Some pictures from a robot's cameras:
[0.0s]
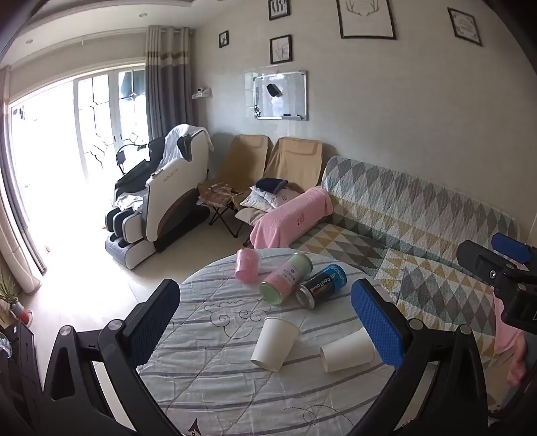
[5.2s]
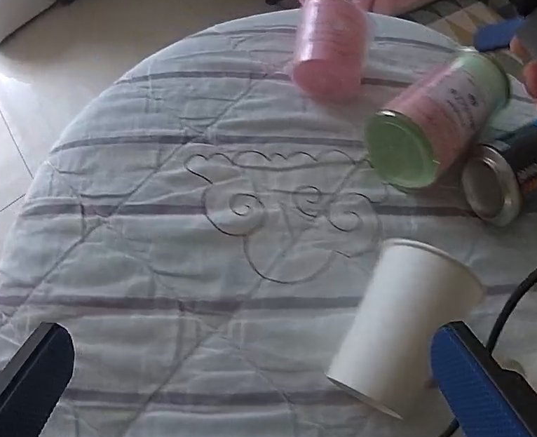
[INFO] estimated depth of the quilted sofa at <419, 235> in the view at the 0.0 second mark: 99.5 centimetres
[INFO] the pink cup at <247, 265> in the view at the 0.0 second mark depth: 48.3 centimetres
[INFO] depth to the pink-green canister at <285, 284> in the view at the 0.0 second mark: 41.9 centimetres
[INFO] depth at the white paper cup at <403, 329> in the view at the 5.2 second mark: 21.1 centimetres
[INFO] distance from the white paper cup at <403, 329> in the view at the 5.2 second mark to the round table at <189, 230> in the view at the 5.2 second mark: 14.8 centimetres
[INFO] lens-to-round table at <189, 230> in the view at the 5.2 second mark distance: 28.0 centimetres
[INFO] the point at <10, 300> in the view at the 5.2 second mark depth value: 24.8 centimetres
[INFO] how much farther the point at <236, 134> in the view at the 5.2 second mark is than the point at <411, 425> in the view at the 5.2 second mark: 8.1 centimetres
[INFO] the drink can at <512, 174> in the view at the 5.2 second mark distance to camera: 26.1 centimetres
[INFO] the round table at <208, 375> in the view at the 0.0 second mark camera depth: 28.1 centimetres
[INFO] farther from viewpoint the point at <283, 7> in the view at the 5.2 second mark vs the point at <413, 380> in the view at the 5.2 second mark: the point at <283, 7> in the view at the 5.2 second mark
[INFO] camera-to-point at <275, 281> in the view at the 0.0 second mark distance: 41.6 centimetres
